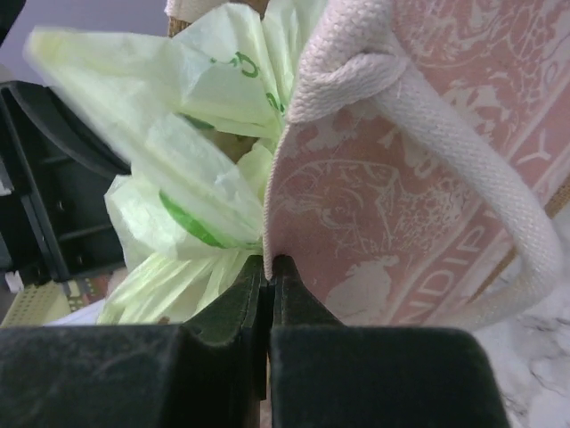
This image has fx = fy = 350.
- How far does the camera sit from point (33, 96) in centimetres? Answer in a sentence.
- That's 16.8 cm.
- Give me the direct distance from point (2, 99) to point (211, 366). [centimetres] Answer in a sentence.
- They're about 18.3 cm apart.
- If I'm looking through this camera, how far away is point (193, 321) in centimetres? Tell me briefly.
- Roughly 8.0 cm from the viewpoint.
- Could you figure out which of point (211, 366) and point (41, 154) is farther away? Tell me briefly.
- Point (41, 154), I'd say.
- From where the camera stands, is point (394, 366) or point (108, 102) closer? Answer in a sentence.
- Point (394, 366) is closer.
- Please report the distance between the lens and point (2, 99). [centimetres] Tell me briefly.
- Roughly 16.0 cm from the viewpoint.
